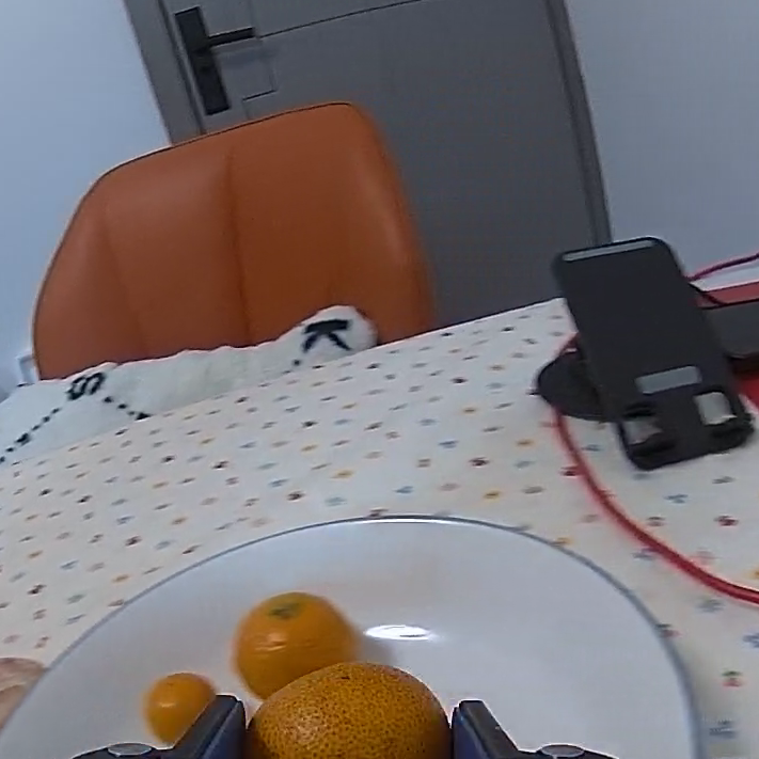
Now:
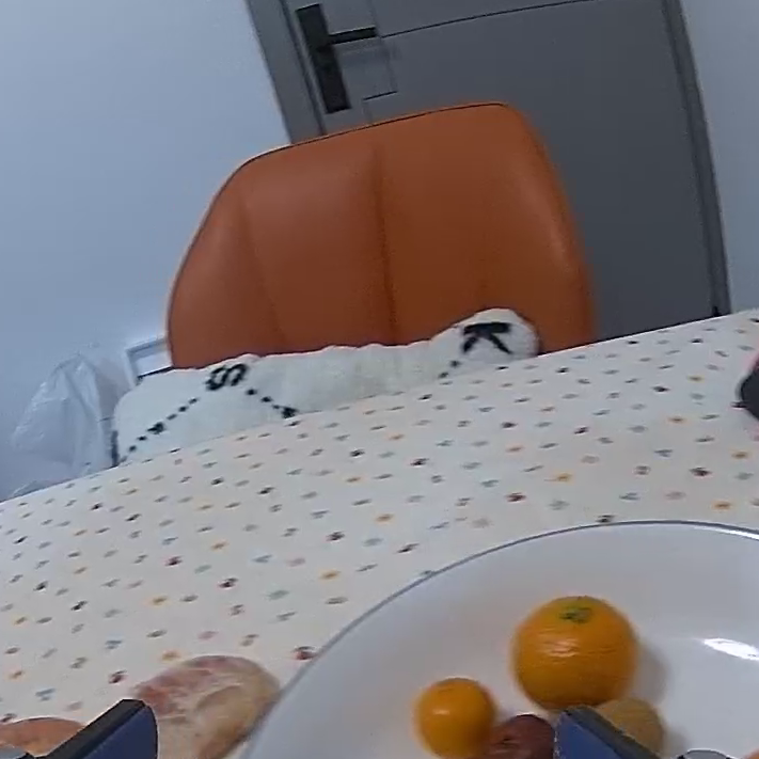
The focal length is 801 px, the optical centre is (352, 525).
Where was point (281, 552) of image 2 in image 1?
[85, 558]
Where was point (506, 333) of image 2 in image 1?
[345, 330]
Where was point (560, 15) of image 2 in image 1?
[440, 7]
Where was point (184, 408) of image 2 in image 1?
[47, 418]
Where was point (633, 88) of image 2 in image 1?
[514, 76]
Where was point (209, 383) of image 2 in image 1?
[70, 393]
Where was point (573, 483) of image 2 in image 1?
[354, 478]
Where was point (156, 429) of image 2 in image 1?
[22, 440]
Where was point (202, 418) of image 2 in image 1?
[62, 428]
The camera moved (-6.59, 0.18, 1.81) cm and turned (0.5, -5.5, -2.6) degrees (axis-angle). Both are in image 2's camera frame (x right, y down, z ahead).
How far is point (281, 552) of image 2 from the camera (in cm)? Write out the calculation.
In image 1: (85, 558)
Lens distortion: too large to triangulate
Depth ≈ 39.0 cm
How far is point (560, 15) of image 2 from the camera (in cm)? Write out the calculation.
In image 1: (440, 7)
Lens distortion: too large to triangulate
Depth ≈ 136.8 cm
